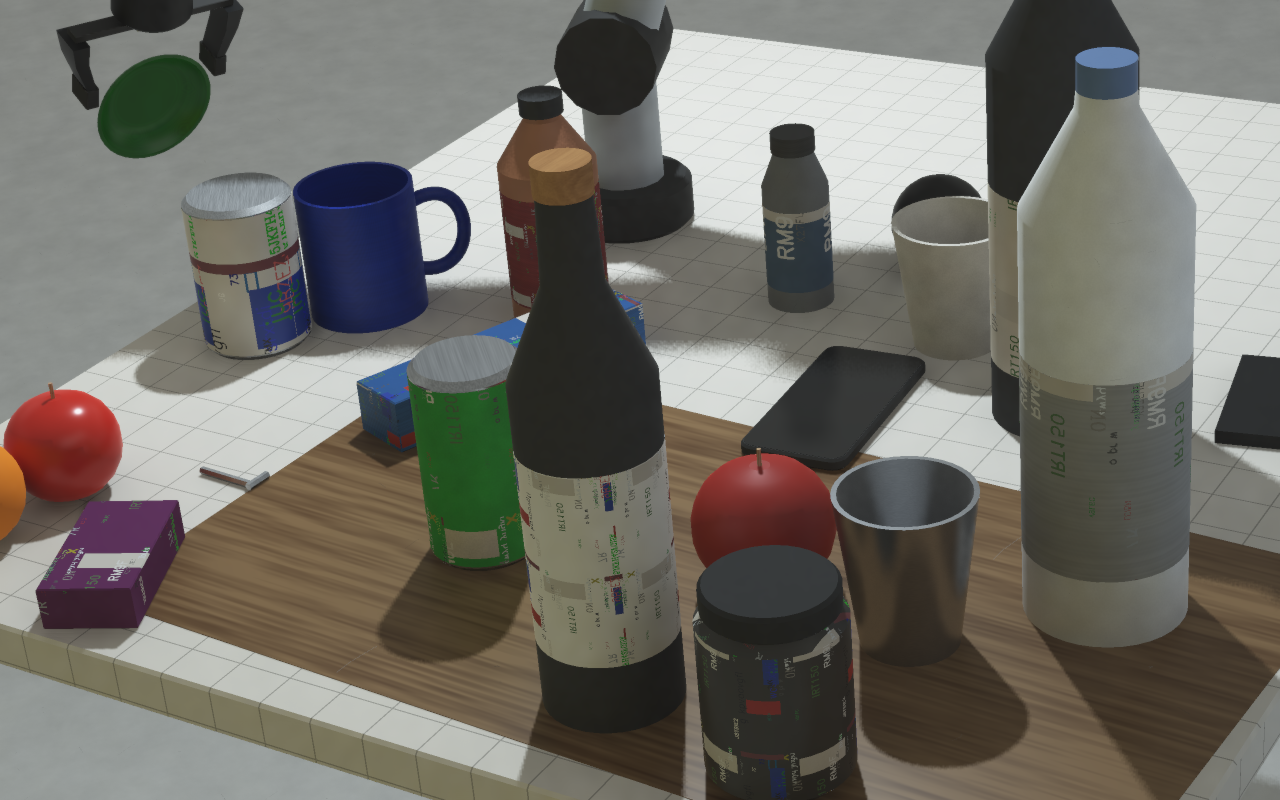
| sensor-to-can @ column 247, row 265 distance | 5.6 feet. |
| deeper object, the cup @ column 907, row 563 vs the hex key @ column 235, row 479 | The hex key. |
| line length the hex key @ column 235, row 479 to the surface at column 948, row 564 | 1.6 feet. |
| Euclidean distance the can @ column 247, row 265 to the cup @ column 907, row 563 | 1.9 feet. |
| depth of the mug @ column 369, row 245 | 5.7 feet. |
